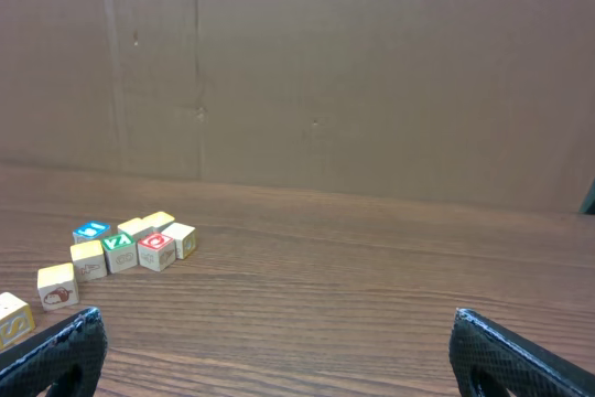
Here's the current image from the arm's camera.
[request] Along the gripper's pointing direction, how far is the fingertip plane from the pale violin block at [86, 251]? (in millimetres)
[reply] ~247 millimetres
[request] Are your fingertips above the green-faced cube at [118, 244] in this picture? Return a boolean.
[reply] False
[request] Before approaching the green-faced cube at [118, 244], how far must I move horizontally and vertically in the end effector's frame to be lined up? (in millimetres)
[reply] Left 176 millimetres and down 141 millimetres
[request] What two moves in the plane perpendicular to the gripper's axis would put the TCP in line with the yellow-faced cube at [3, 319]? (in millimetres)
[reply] Left 226 millimetres and down 143 millimetres
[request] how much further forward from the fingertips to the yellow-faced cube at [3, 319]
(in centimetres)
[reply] ~15.1 centimetres
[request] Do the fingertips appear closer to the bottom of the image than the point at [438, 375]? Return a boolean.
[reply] False
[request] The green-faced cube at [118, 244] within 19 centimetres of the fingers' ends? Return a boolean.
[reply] False
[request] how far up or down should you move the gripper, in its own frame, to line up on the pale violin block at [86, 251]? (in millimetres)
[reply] Down 139 millimetres
